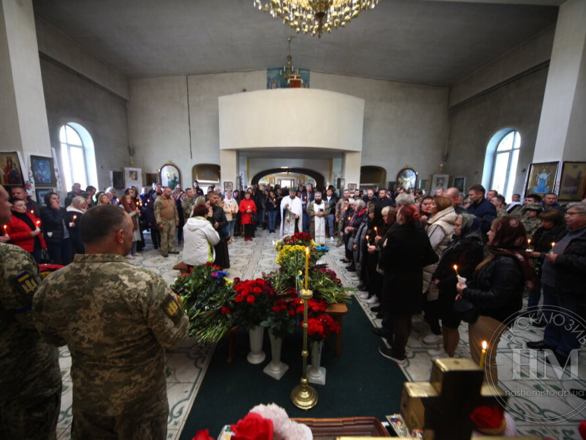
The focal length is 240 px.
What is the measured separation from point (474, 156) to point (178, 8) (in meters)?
13.1

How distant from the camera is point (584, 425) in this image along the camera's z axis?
528 mm

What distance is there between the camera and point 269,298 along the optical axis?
2634mm

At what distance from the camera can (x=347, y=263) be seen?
19.8 feet

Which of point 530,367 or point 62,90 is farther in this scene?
point 62,90

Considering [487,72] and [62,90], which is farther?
[487,72]

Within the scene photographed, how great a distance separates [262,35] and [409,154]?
896 cm

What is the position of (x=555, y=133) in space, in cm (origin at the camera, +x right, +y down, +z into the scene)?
(644, -213, 629)

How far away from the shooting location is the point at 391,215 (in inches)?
137

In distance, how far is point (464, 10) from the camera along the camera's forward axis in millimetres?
7806

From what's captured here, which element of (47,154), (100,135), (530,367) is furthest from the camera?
(100,135)

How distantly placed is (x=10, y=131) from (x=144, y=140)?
7096mm

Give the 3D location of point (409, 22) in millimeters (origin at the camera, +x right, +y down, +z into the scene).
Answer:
(3866, -6615, 8364)

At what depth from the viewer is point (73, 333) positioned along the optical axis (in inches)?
42.5

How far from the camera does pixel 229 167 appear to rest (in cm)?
1023

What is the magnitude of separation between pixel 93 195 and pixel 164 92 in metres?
7.27

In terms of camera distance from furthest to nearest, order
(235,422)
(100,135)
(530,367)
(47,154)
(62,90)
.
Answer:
(100,135) > (62,90) > (47,154) > (530,367) > (235,422)

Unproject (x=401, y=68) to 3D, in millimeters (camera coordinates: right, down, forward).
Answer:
(4919, -6911, 11415)

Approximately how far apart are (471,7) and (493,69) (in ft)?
12.9

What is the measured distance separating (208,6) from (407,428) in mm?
10538

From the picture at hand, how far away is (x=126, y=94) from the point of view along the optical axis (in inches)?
461

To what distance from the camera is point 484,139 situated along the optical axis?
10931 millimetres

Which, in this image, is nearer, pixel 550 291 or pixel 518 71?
pixel 550 291
